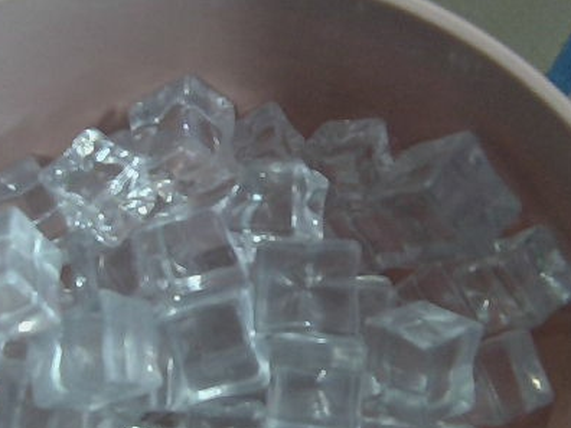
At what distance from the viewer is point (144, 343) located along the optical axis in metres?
0.149

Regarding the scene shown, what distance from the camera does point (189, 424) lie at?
0.158m

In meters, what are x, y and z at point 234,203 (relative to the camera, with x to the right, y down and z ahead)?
(-0.012, -0.002, 0.160)

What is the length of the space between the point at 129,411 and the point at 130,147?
6.4 cm

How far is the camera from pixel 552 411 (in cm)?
16.9

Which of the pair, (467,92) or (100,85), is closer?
(467,92)

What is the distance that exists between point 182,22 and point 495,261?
8.7 cm

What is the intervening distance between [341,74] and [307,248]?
0.133 feet

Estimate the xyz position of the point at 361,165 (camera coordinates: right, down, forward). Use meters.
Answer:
(0.019, -0.012, 0.167)

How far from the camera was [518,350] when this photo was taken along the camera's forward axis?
0.526ft

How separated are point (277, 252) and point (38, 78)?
0.067m

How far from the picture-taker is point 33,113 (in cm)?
16.0

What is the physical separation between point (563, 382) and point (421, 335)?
37mm

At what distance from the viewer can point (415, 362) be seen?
15.9cm

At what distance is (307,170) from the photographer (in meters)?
0.164

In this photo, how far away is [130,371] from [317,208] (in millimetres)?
59

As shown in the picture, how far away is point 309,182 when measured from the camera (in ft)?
0.536

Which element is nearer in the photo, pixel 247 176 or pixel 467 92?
pixel 467 92

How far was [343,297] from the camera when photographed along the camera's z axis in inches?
6.26

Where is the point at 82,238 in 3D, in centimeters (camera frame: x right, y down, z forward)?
(-4.8, 0.6, 15.5)
